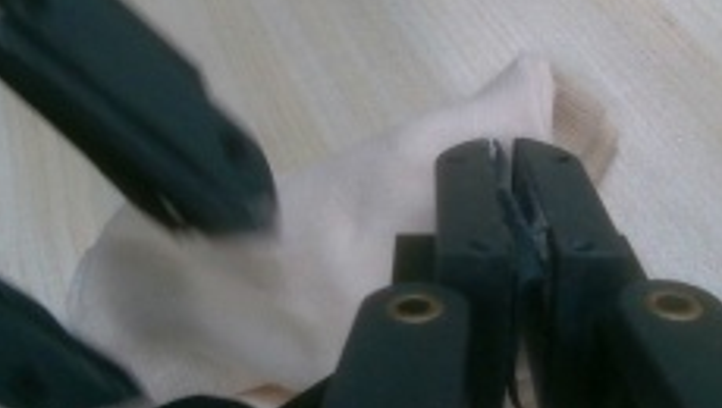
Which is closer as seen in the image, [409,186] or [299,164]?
[409,186]

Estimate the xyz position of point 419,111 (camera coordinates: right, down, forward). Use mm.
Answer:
(13, -21, 150)

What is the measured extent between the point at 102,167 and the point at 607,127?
0.095 m

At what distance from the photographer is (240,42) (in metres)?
0.172

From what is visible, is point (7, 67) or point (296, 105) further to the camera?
point (296, 105)

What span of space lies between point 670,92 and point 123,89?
4.19 inches

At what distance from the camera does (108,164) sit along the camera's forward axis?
9.7 centimetres

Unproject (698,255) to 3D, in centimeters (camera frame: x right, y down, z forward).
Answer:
(6.3, 1.0, 12.2)

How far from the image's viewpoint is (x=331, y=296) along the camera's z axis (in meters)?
0.101

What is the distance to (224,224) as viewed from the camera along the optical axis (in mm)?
92

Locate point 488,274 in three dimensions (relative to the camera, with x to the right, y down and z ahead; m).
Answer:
(0.013, 0.007, 0.067)

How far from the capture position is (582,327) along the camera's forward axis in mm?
68

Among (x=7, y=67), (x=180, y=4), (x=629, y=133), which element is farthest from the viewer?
(x=180, y=4)

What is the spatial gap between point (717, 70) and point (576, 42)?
30 mm

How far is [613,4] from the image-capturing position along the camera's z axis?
0.146 metres

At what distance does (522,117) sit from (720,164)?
0.056 meters

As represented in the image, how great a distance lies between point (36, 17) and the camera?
0.265 ft

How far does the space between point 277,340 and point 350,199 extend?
0.074ft

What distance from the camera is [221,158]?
8.9cm

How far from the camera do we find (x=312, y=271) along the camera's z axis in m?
0.102

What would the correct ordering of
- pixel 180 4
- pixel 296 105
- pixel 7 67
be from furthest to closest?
pixel 180 4 > pixel 296 105 > pixel 7 67
